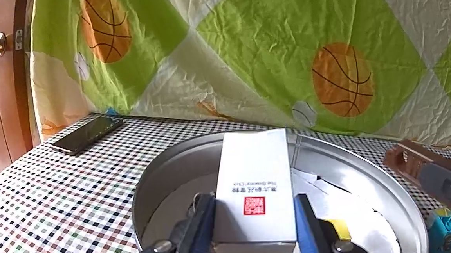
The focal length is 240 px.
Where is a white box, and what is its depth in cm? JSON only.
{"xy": [255, 219], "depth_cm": 11.2}
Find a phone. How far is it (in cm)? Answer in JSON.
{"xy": [78, 140], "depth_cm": 35.0}
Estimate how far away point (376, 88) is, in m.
0.47
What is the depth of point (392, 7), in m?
0.40
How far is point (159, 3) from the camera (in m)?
0.40
